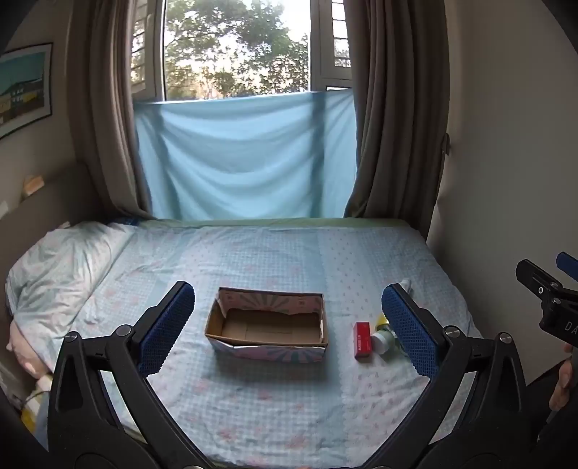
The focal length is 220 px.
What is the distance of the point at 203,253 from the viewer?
918 mm

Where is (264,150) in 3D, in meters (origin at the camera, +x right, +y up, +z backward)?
(-0.136, 0.383, -1.165)

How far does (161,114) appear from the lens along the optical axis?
1028mm

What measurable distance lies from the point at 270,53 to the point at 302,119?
0.423m

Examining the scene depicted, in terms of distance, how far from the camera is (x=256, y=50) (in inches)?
36.24

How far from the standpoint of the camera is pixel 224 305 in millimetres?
648

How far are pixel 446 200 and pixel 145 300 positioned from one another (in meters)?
1.438

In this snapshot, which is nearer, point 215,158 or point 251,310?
point 251,310

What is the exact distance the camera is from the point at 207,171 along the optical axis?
1.221 m

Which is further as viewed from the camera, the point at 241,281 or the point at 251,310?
the point at 241,281

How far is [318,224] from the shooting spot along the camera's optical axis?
3.568 ft

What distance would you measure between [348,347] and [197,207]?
118.8cm

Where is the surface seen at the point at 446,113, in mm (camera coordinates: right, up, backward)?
(762, 522, -786)

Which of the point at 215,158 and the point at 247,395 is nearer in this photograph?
the point at 247,395

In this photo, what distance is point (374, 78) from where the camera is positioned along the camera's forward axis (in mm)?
762

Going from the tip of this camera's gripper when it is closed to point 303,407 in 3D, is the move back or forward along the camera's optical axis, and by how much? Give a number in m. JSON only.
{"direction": "forward", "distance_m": 0.276}

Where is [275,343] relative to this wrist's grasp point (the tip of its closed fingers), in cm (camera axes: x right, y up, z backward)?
(-3.4, -26.4, -35.5)

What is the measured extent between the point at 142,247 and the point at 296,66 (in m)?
1.228

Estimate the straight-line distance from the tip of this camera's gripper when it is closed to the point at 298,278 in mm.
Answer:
691

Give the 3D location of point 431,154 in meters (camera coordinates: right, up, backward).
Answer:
(0.712, 0.334, -0.920)

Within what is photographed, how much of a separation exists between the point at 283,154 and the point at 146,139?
33.72 inches

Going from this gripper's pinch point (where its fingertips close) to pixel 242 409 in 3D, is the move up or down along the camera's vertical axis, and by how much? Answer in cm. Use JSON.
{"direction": "down", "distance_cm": 43.3}

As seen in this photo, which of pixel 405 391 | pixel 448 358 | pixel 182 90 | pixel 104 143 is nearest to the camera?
pixel 448 358

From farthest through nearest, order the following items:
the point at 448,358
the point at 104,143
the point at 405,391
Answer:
the point at 104,143, the point at 405,391, the point at 448,358

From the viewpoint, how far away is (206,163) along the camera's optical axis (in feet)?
3.929

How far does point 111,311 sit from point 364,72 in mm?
1450

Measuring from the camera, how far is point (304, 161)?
1199mm
